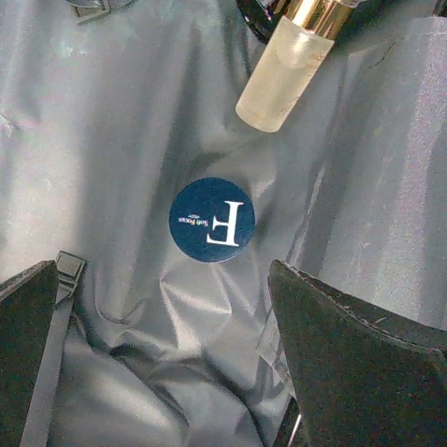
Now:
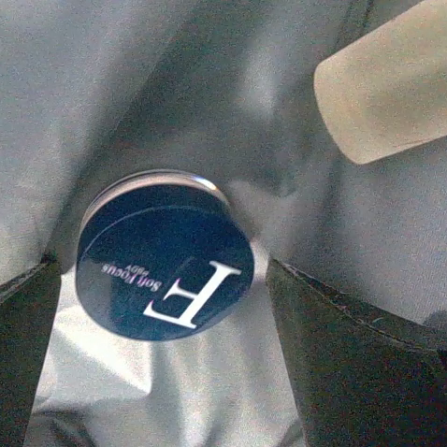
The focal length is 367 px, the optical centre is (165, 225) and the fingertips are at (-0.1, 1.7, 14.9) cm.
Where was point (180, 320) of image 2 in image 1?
[227, 242]
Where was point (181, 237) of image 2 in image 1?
[208, 194]
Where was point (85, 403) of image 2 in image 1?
[200, 346]
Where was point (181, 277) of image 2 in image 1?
[215, 214]
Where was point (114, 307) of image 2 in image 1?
[192, 242]
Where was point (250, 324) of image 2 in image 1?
[264, 249]
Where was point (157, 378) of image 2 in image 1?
[231, 299]
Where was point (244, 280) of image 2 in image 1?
[249, 208]
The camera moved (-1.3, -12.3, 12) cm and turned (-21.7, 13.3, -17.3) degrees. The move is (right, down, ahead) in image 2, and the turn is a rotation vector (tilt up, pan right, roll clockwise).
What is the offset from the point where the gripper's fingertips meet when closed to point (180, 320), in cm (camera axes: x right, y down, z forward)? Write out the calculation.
Match in image 1: (227, 242)
Lens distortion: small
Corrected for the turn = (227, 242) rotated by (21.7, -13.3, 17.3) degrees = (156, 106)
Shift in y = 106 − 320 = -214 px
Pixels from centre = 106 − 225 = -119 px
Depth = (focal length × move down − pixels from centre × move ahead) / shift = (367 × (-12.3) − (-119) × 12) / (-214) = (-4514.1 − (-1428)) / (-214) = -3086.1 / (-214) = 14.4 cm
Right of the camera = (x − centre x) × depth / focal length = (180 − 165) × 14.4 / 367 = 0.6 cm
Down from the camera = (y − centre y) × depth / focal length = (320 − 225) × 14.4 / 367 = 3.7 cm
From the fingertips = (right, down, depth) − fingertips = (0.6, 3.7, 14.4) − (-0.1, 1.7, 14.9) = (0.7, 2.0, -0.5) cm
Between the fingers? yes
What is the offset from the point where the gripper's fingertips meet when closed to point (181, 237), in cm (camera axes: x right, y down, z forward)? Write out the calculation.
Match in image 1: (208, 194)
Lens distortion: small
Corrected for the turn = (208, 194) rotated by (21.7, -13.3, 17.3) degrees = (153, 47)
Shift in y = 47 − 237 = -190 px
Pixels from centre = 47 − 225 = -178 px
Depth = (focal length × move down − pixels from centre × move ahead) / shift = (367 × (-12.3) − (-178) × 12) / (-190) = (-4514.1 − (-2136)) / (-190) = -2378.1 / (-190) = 12.5 cm
Right of the camera = (x − centre x) × depth / focal length = (181 − 165) × 12.5 / 367 = 0.5 cm
Down from the camera = (y − centre y) × depth / focal length = (237 − 225) × 12.5 / 367 = 0.4 cm
From the fingertips = (right, down, depth) − fingertips = (0.5, 0.4, 12.5) − (-0.1, 1.7, 14.9) = (0.6, -1.3, -2.4) cm
Between the fingers? no
